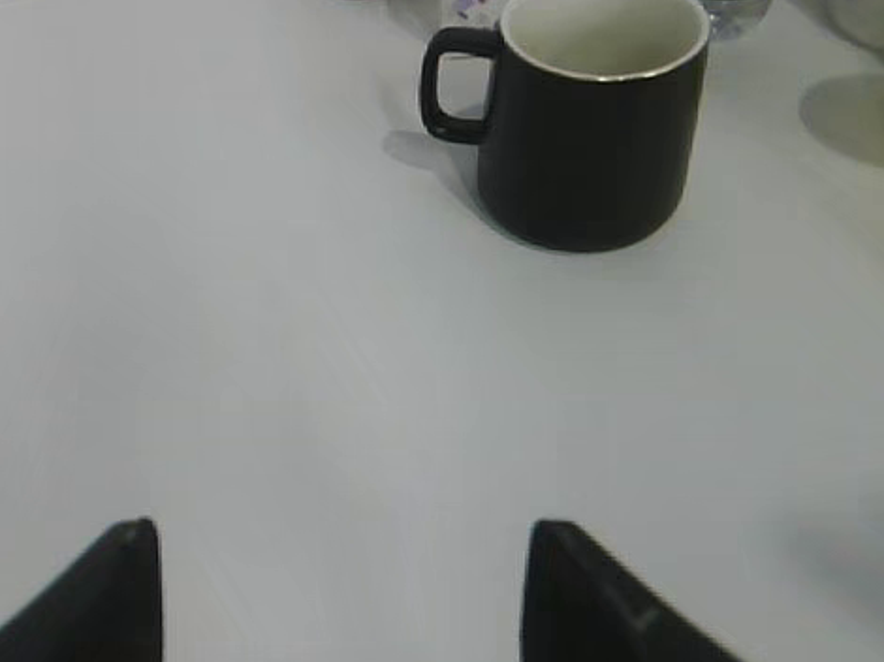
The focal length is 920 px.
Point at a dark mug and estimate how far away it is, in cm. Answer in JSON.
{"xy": [599, 51], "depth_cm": 40.0}
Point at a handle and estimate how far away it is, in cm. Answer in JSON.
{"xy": [480, 42], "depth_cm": 38.2}
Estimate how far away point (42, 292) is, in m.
0.407
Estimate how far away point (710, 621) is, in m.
0.285
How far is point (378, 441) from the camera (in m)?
0.339
